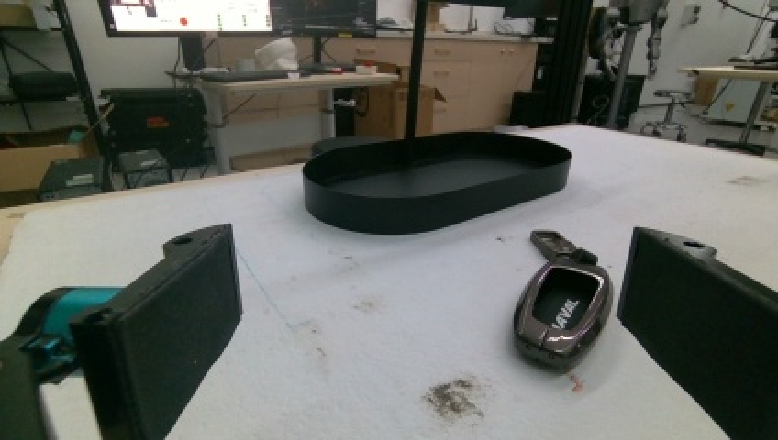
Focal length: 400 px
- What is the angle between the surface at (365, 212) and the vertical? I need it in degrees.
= 2
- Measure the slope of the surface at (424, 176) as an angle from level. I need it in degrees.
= 1
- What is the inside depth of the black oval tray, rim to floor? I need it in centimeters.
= 2.9
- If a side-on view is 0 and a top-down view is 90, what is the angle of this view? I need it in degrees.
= 24
